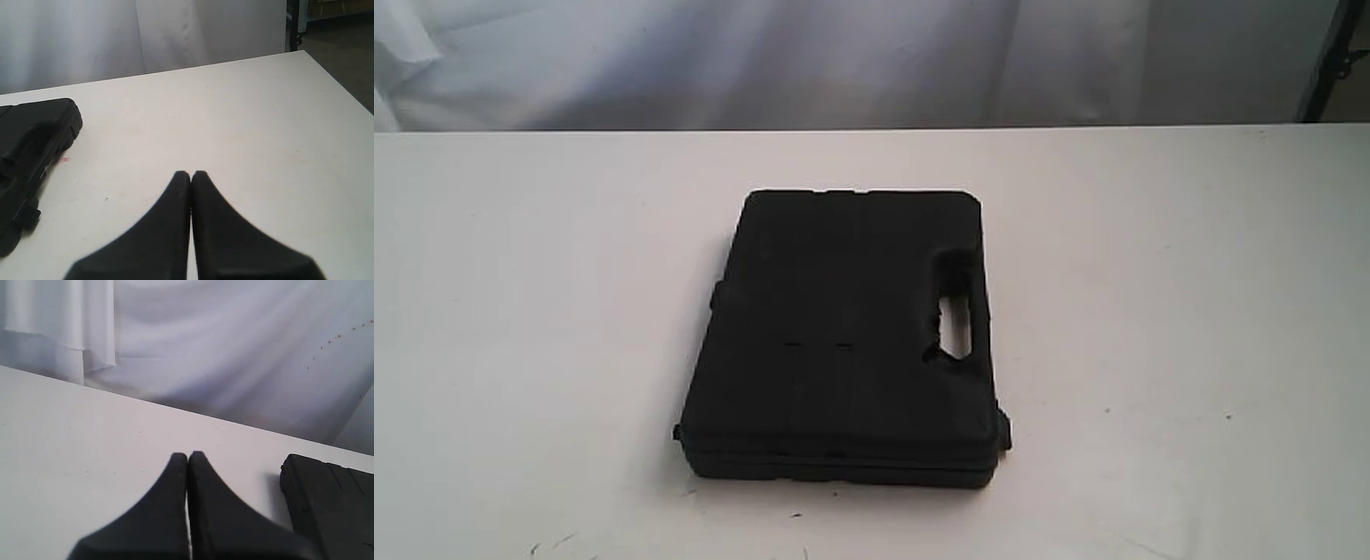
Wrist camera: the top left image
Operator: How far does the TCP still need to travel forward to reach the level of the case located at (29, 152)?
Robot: 28.2 centimeters
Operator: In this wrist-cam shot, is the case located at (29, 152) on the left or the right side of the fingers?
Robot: left
